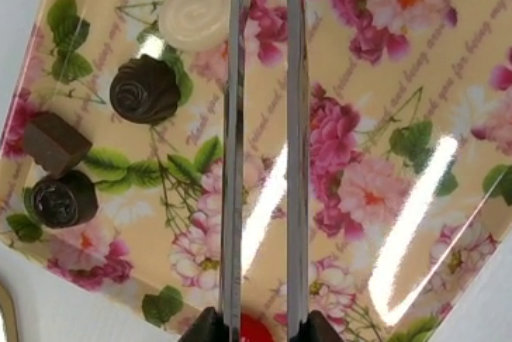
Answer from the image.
> Toward which side of the image, left or right, must the brown block at pixel (56, 140) move to be horizontally centred?
Right.
> The brown block at pixel (56, 140) is where the dark rosette has to end up. Which way does it move, left or right?
Left.
> In this wrist photo, which way must the dark round at pixel (64, 199) be shifted sideways to sit at the horizontal centre?
Right.
> Is the dark rosette narrow enough for a parallel gripper with a 1 centimetre stroke?
No.
> The dark round at pixel (64, 199) is the goal: which vertical direction on screen gets the dark rosette there?
Down.
> Seen from the wrist camera, is moving the brown block at pixel (56, 140) toward the cream round at pixel (193, 13) a move to the right or to the left?
Right.
> To place the cream round at pixel (193, 13) at the brown block at pixel (56, 140), would a person move it down or up in the picture?
Down.
